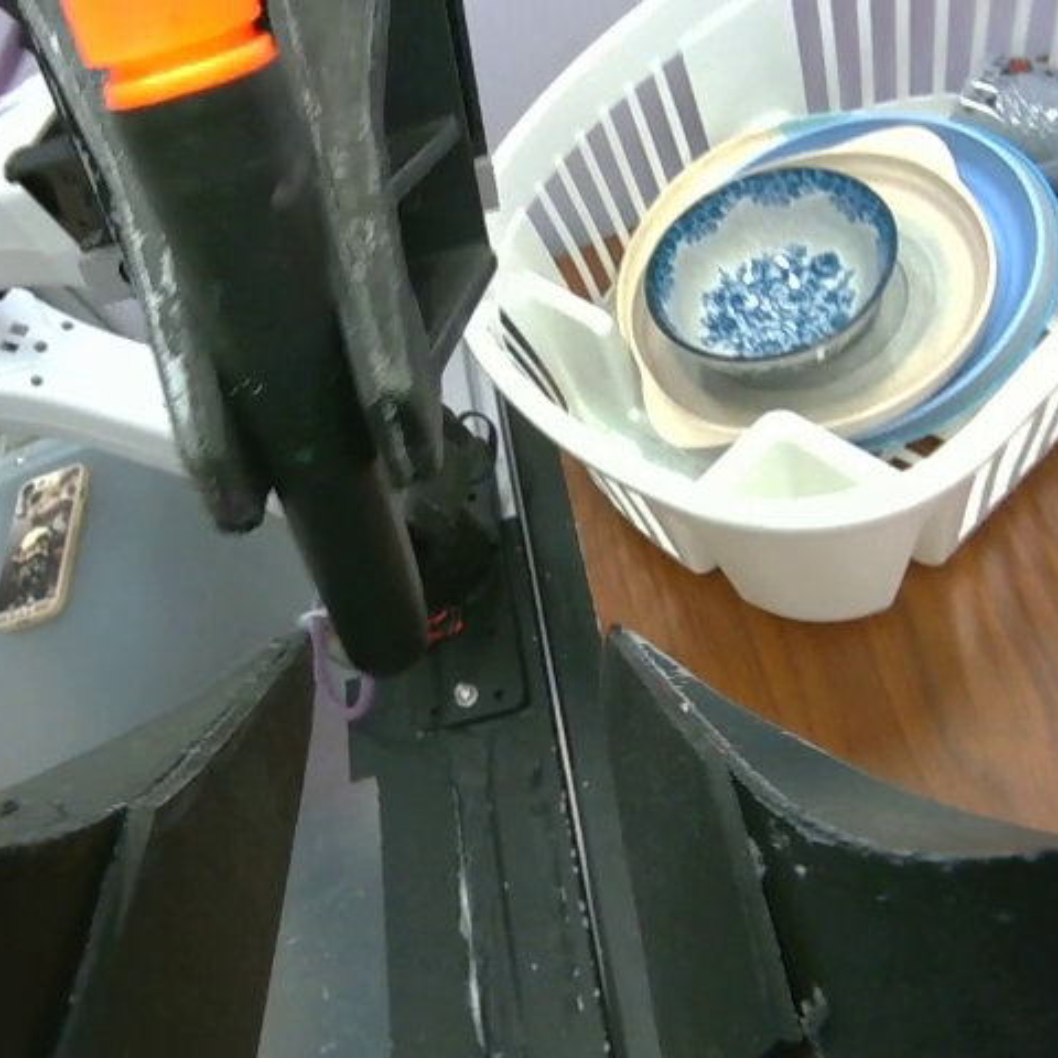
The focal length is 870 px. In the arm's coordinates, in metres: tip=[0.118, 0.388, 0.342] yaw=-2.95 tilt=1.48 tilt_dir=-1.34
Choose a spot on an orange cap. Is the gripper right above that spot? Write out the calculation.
Orange cap: pixel (164, 49)
Where the gripper would land: (454, 646)
Gap right in the picture ≈ 0.016 m (as if seen from straight overhead; perspective puts the point's pixel left of the landing spot)
Gap up in the picture ≈ 0.008 m
Picture right, in the arm's axes = (cos(yaw), sin(yaw)) = (cos(-2.95), sin(-2.95)) = (-0.982, -0.190)
Picture up, in the arm's axes = (-sin(yaw), cos(yaw)) = (0.190, -0.982)
Move = gap right × picture right + gap up × picture up = 0.016 × (-0.982, -0.190) + 0.008 × (0.190, -0.982) = (-0.014, -0.011) m
Target = tip + move = (0.118, 0.388) + (-0.014, -0.011) = (0.104, 0.377) m
Length of the move = √((-0.014)² + (-0.011)²) = 0.018 m
Lined up (within 0.02 m)? 0.018 < 0.02, so yes
